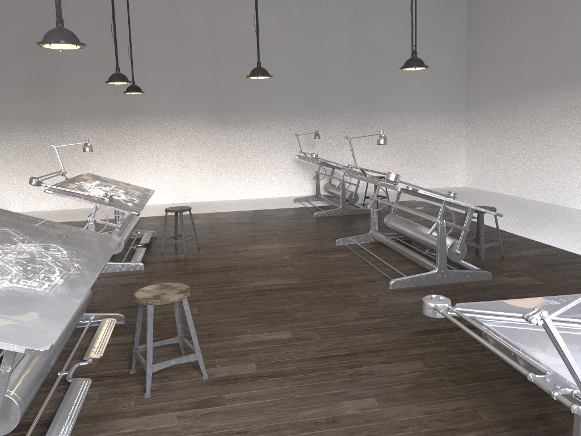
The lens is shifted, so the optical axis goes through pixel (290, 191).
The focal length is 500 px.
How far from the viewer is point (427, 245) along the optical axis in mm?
4963

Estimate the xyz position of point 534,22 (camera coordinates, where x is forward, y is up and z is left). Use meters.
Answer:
(8.80, 2.96, -4.28)

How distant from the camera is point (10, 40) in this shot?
9.33m

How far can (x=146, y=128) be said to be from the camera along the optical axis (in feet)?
32.7

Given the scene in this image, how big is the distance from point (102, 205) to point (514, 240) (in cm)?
469

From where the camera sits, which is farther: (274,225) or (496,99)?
(496,99)

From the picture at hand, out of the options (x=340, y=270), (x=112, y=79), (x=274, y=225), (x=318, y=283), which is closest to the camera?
(x=318, y=283)

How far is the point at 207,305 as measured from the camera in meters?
4.13

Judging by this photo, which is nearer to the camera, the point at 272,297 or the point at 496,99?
the point at 272,297

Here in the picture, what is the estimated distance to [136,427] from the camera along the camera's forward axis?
245cm

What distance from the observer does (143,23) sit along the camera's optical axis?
9723 mm

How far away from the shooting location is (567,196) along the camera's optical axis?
8250 millimetres

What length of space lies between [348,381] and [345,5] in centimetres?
908

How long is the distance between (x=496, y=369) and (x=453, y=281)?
164 cm

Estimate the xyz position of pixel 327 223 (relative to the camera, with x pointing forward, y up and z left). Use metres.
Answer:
(7.52, -0.47, -0.55)

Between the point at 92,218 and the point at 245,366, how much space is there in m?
2.83

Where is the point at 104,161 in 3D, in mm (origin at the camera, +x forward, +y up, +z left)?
(9880, 594, 3665)

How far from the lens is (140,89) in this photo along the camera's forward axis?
291 inches

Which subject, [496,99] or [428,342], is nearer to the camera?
[428,342]

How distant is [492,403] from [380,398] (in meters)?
0.56

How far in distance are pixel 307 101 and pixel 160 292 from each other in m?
8.08

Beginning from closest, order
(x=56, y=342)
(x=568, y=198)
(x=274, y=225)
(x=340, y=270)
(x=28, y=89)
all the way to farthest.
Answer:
1. (x=56, y=342)
2. (x=340, y=270)
3. (x=274, y=225)
4. (x=568, y=198)
5. (x=28, y=89)

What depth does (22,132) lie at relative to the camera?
31.3ft
